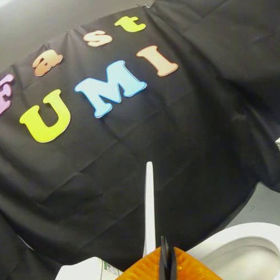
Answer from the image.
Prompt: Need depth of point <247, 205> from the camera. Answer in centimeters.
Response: Roughly 93.5 centimeters

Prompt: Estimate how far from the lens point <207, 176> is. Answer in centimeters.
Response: Roughly 98.8 centimeters

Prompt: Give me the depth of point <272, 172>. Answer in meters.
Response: Roughly 0.985 meters

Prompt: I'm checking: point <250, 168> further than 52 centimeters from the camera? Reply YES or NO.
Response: YES

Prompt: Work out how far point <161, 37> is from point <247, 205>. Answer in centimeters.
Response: Roughly 144.2 centimeters

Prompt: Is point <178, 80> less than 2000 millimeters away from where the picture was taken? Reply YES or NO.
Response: YES

